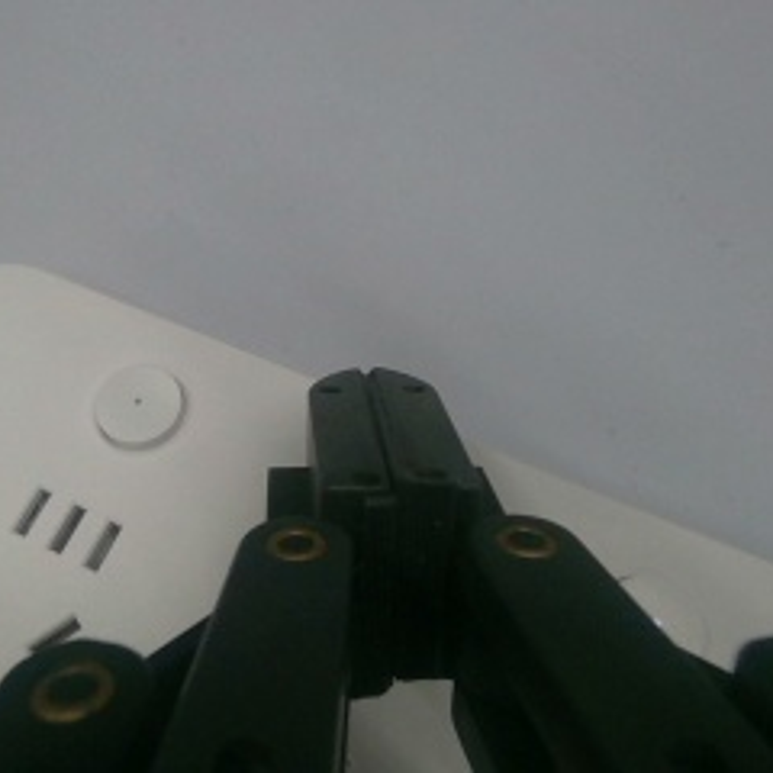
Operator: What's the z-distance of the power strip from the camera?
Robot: 10.8 centimetres
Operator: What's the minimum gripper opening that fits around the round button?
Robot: 1.4 centimetres
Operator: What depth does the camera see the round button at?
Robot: 11.3 centimetres
